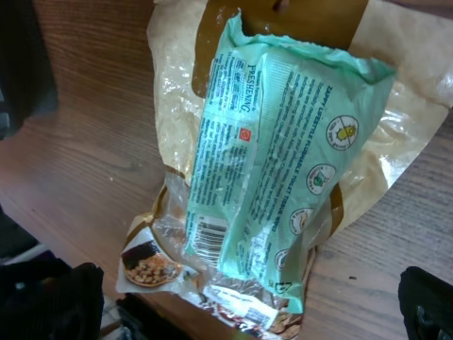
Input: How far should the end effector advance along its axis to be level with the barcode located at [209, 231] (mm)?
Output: about 50 millimeters
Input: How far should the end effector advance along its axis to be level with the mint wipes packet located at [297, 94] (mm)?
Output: about 43 millimeters
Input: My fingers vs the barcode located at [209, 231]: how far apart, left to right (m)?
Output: left by 0.024 meters
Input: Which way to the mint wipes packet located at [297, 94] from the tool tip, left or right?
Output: right
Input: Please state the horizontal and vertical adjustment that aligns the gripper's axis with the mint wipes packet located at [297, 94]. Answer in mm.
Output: right by 14 millimeters, up by 49 millimeters
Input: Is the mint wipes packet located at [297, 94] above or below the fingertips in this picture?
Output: above
